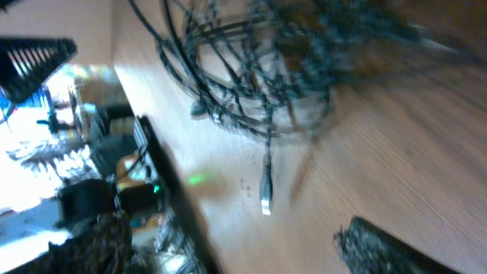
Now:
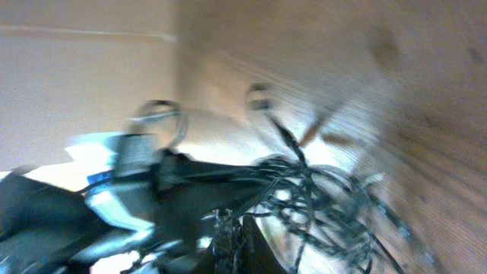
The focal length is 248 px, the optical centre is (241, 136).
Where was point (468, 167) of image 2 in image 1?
[417, 106]
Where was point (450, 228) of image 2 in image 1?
[385, 170]
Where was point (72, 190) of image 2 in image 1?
out of view
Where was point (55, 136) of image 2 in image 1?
out of view
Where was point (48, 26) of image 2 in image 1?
out of view
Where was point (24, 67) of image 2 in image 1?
out of view
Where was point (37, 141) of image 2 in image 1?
out of view
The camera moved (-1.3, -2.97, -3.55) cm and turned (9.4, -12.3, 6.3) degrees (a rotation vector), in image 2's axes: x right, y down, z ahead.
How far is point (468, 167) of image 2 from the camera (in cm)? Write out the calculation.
In image 1: (417, 106)
Lens distortion: small
With the camera's turn undone = (417, 106) rotated by (-9.4, 12.3, -6.3) degrees = (506, 119)
Disparity in y = 119 - 167 = -48 px
Pixels from centre = 119 - 136 = -17 px
Depth = (focal length * move down - pixels from centre * move ahead) / disparity = (248 * (-2.97) - (-17) * (-3.55)) / (-48) = (-736.56 - 60.35) / (-48) = -796.91 / (-48) = 16.6 cm
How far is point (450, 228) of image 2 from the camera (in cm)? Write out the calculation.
In image 1: (385, 170)
Lens distortion: small
With the camera's turn undone = (385, 170) rotated by (-9.4, 12.3, -6.3) degrees = (481, 200)
Disparity in x = 481 - 450 = 31 px
Pixels from centre = 481 - 241 = 240 px
Depth = (focal length * move right - pixels from centre * move ahead) / disparity = (248 * (-1.3) - 240 * (-3.55)) / 31 = (-322.4 - (-852)) / 31 = 529.6 / 31 = 17.1 cm
